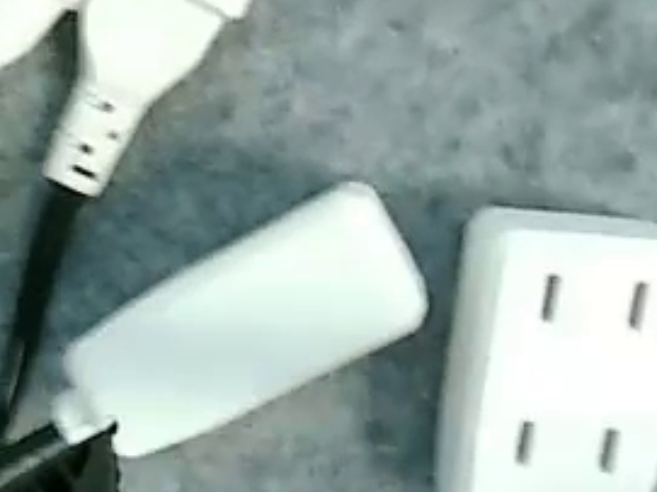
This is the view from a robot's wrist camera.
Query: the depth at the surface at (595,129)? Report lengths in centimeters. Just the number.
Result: 18
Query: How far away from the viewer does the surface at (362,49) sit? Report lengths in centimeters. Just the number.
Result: 18
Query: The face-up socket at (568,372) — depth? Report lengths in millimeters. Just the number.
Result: 171
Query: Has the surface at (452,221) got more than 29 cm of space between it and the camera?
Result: no
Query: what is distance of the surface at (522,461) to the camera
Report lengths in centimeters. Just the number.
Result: 17
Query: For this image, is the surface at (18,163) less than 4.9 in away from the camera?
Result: no
